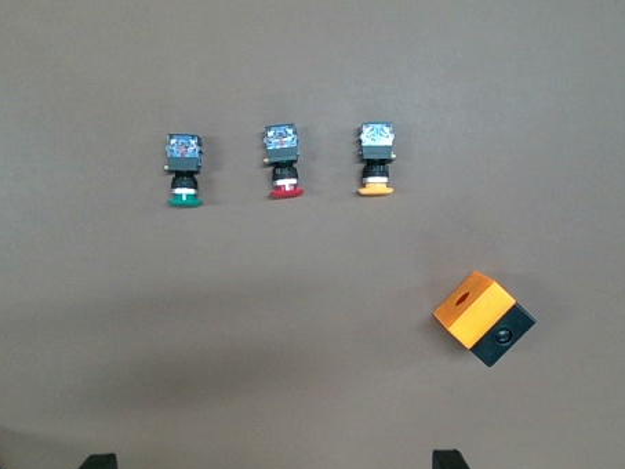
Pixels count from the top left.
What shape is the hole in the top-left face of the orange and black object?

The hole is round.

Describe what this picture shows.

Three push-button switches with green, red and yellow caps lie in a row on a plain grey-brown surface, with an orange and black box below them to the right and two dark gripper tips at the bottom edge.

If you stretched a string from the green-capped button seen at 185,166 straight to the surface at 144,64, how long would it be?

127 mm.

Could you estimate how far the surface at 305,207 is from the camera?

625 mm.

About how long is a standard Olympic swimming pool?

50 metres

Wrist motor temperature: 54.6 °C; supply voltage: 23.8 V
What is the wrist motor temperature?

The wrist motor temperature is 54.6 °C.

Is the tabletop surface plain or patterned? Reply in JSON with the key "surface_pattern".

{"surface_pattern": "plain"}

